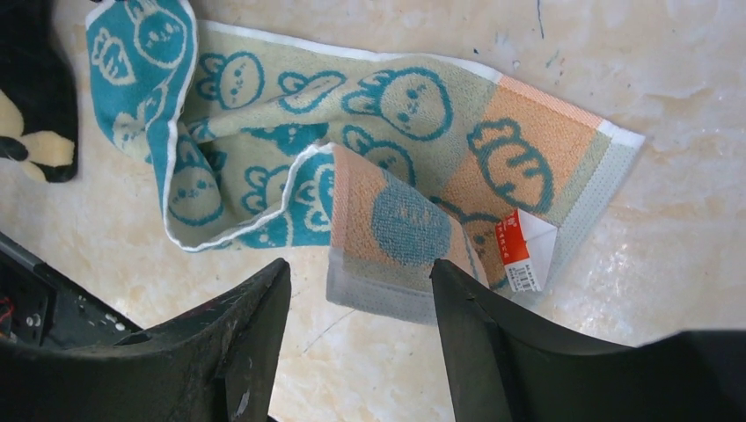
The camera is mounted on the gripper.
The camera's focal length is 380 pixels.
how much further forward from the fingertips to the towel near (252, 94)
179 mm from the fingertips.
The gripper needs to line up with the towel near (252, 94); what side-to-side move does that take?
89 mm left, approximately.
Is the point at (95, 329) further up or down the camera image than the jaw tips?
The point at (95, 329) is further down in the camera image.
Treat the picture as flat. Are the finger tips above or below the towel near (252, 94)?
The finger tips appear below the towel near (252, 94) in the picture.
